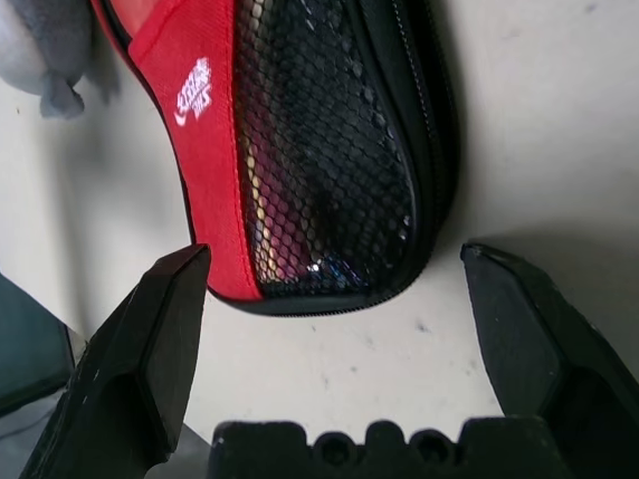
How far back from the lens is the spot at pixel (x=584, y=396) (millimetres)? 77
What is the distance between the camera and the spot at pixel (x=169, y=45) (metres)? 0.153
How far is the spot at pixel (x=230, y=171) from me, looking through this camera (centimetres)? 14.7
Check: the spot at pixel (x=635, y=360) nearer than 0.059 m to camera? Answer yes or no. no
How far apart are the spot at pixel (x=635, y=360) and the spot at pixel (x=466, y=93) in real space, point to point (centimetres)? 7.1
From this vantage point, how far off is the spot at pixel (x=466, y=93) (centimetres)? 10.8
